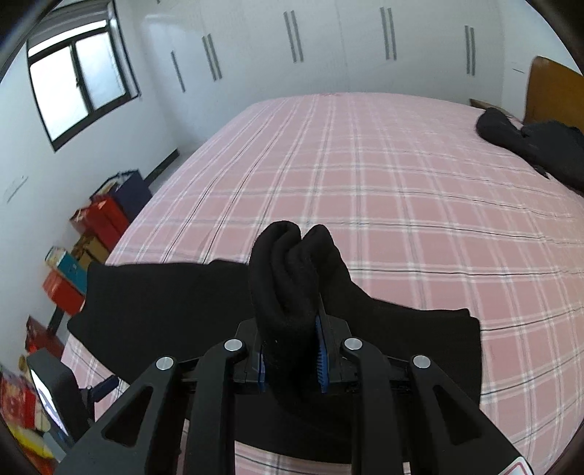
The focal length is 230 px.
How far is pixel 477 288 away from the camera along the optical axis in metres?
0.23

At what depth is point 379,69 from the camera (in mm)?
1314

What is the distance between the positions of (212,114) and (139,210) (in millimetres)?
1221

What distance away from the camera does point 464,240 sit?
29.1 cm

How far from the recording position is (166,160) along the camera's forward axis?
2071 mm

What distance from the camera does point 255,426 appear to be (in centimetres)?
17.5

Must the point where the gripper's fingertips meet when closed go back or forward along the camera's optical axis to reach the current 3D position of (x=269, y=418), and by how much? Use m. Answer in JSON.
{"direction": "forward", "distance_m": 0.050}

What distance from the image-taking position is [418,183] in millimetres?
397

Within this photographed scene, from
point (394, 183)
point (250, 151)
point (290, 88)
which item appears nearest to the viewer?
point (394, 183)

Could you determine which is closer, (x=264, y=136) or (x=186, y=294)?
(x=186, y=294)

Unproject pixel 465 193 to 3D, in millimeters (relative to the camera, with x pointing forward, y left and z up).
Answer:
(362, -354, 108)

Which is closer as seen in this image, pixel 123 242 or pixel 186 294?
pixel 186 294

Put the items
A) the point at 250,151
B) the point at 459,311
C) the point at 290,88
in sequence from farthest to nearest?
the point at 290,88 → the point at 250,151 → the point at 459,311

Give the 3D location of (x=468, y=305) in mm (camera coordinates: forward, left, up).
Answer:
(225, -228, -79)

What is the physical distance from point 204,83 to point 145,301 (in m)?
2.18

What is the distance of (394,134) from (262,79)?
1.59 m

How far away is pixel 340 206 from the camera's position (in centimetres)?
38.3

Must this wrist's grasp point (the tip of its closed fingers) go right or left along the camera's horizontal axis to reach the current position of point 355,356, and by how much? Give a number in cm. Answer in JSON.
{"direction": "right", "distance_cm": 2.1}

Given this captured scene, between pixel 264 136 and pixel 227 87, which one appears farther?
pixel 227 87

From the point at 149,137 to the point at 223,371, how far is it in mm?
2524

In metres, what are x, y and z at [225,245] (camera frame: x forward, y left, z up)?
(0.365, 0.117, -0.001)

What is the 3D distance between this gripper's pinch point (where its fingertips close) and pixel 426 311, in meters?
0.19

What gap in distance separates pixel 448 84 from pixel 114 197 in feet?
8.92

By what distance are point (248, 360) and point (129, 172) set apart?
1781 mm

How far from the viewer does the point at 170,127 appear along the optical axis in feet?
6.57

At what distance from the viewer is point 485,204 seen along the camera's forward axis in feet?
1.09

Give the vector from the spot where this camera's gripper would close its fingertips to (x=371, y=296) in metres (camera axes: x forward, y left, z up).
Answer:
(0.135, -0.094, -0.027)
